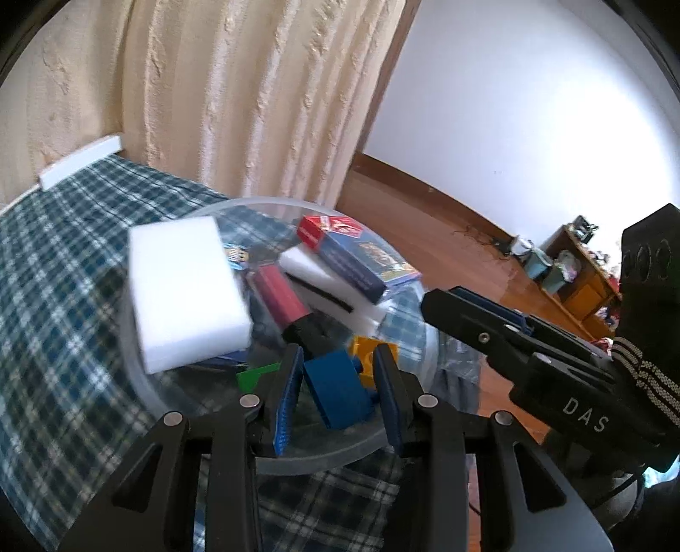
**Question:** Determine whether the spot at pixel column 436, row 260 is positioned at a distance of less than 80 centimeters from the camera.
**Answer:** no

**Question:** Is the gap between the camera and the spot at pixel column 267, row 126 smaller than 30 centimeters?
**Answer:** no

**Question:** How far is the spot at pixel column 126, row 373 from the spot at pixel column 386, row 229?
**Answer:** 176.6 centimeters

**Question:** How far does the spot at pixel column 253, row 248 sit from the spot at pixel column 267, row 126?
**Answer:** 57.0 centimeters

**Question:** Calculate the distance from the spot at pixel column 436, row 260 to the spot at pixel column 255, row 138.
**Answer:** 145.1 centimeters

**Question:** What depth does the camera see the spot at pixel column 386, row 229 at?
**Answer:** 176.2 centimeters

